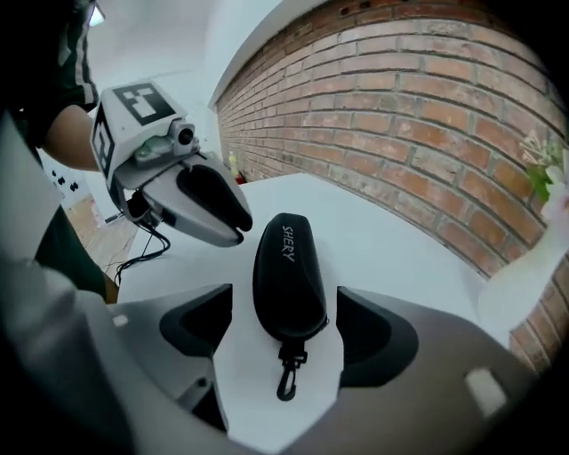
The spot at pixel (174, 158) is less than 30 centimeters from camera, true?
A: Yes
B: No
A: Yes
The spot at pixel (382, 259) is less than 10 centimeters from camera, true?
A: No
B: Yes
A: No
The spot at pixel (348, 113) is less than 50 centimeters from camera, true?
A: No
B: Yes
B: Yes
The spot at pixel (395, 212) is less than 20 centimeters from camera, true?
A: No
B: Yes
A: No
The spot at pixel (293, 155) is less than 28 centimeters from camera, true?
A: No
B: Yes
A: No
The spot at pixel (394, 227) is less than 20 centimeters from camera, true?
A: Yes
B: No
B: No
